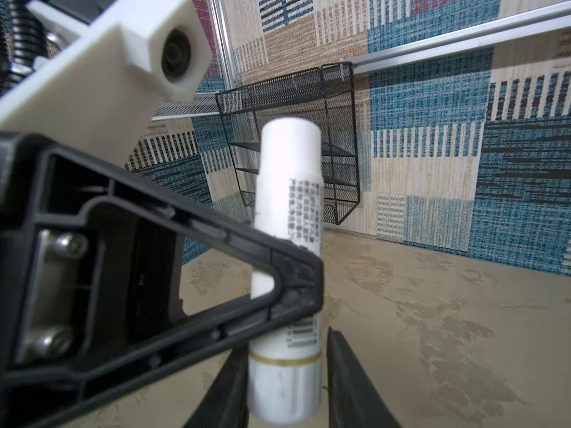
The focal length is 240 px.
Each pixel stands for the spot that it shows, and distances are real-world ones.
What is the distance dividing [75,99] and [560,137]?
60.9 cm

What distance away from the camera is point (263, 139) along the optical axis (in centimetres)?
8.9

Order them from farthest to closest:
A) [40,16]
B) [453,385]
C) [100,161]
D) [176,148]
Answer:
[176,148], [453,385], [40,16], [100,161]

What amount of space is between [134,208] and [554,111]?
590 millimetres

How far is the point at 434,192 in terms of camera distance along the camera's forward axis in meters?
0.525

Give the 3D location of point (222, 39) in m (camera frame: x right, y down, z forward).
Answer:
(-0.182, -0.480, 0.705)

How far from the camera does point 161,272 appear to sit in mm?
100

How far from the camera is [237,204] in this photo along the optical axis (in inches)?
33.38

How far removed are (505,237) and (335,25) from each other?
0.545 metres

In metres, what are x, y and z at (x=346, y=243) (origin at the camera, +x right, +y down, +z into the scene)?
(0.155, 0.070, 0.610)

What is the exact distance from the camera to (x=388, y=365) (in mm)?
319

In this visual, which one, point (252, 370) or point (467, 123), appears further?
point (467, 123)

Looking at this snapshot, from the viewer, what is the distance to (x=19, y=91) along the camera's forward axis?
0.073m

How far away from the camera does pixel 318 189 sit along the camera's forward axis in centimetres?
8.0

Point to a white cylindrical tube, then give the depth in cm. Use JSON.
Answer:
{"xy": [288, 166], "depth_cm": 7.9}

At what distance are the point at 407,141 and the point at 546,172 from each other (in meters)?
0.235

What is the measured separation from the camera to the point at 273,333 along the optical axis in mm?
69
